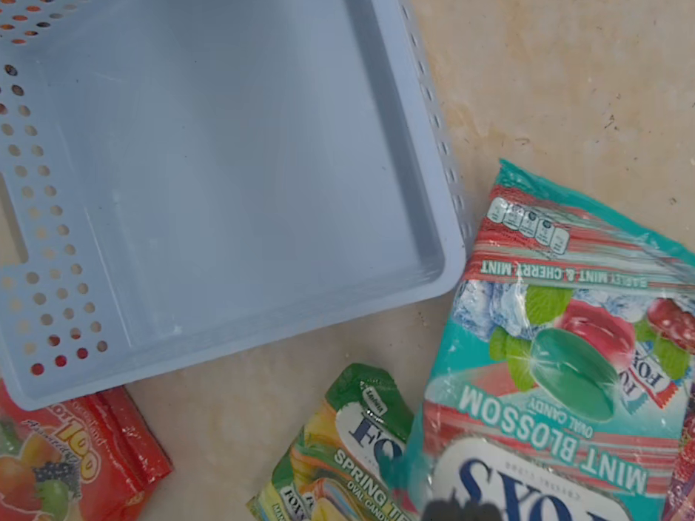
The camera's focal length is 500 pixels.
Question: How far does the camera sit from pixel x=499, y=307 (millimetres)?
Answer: 245

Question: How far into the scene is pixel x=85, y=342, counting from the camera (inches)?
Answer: 16.2

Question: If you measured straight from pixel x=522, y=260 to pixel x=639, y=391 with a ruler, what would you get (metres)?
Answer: 0.083

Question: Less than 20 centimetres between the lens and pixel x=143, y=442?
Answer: no

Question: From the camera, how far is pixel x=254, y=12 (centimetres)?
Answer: 33.1

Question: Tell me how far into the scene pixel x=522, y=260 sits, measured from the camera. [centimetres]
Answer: 24.2

